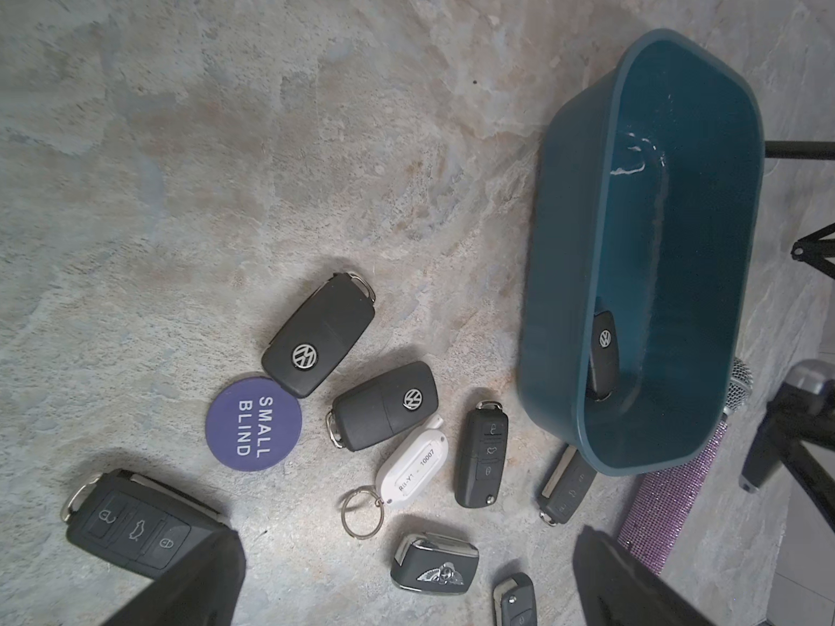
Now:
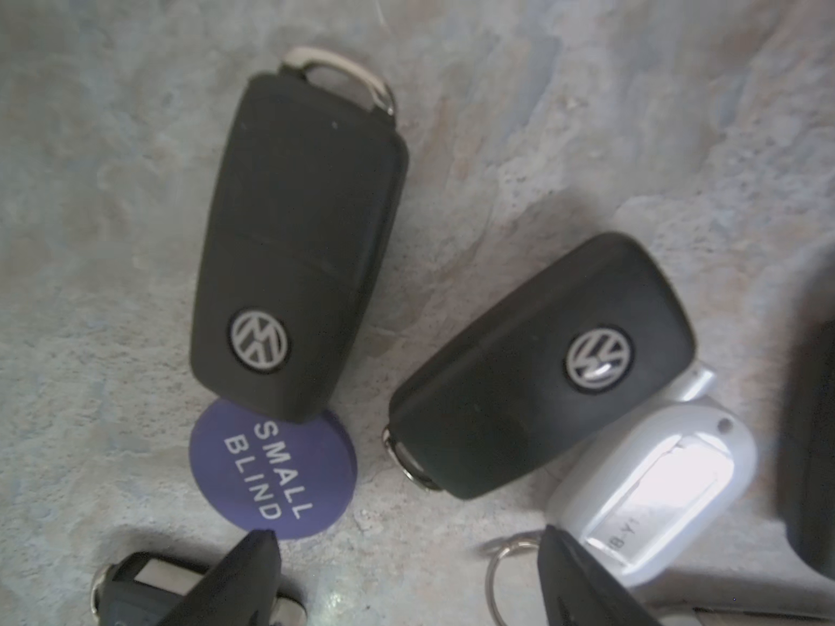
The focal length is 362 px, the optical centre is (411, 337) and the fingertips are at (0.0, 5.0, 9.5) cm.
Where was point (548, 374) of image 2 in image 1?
[398, 400]
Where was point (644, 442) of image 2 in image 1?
[419, 441]
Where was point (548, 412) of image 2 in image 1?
[395, 415]
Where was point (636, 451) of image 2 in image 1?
[416, 445]
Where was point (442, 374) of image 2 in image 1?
[361, 392]
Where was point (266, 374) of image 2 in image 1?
[301, 370]
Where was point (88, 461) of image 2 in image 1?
[124, 395]
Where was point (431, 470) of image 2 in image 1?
[345, 433]
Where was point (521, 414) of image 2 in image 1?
[388, 413]
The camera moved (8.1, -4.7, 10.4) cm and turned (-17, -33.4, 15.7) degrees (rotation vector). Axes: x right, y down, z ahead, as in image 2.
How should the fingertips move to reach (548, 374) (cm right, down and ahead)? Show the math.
In image 1: (398, 400)
Lens distortion: small, but non-square pixels can throw off triangulation
Depth by eye ~ 7.3 cm
Right of the camera = (x - centre x) * depth / focal length = (548 - 411) * 7.3 / 362 = 2.8 cm
Down from the camera = (y - centre y) * depth / focal length = (374 - 337) * 7.3 / 362 = 0.7 cm
From the fingertips = (right, down, depth) - fingertips = (2.8, 0.7, 7.3) - (0.0, 5.0, 9.5) = (2.8, -4.3, -2.2) cm
Would the fingertips close on that exact spot? no
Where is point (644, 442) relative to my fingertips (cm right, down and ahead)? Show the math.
In image 1: (419, 441)
Lens distortion: small
Corrected for the turn = (419, 441) rotated by (17, 33.4, -15.7) degrees = (674, 299)
Parallax in y = 299 - 442 = -143 px
Pixels from centre = 299 - 337 = -38 px
Depth = (focal length * move down - pixels from centre * move ahead) / parallax = (362 * (-4.7) - (-38) * 10.4) / (-143) = (-1701.4 - (-395.2)) / (-143) = -1306.2 / (-143) = 9.1 cm
Right of the camera = (x - centre x) * depth / focal length = (644 - 411) * 9.1 / 362 = 5.9 cm
Down from the camera = (y - centre y) * depth / focal length = (442 - 337) * 9.1 / 362 = 2.6 cm
From the fingertips = (right, down, depth) - fingertips = (5.9, 2.6, 9.1) - (0.0, 5.0, 9.5) = (5.9, -2.4, -0.4) cm
Would the fingertips close on that exact spot? no
